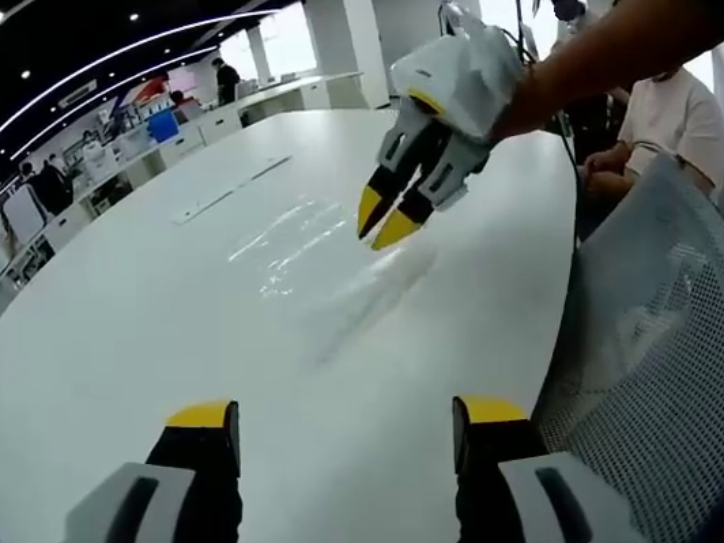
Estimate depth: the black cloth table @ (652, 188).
I don't see any black cloth table in this image.
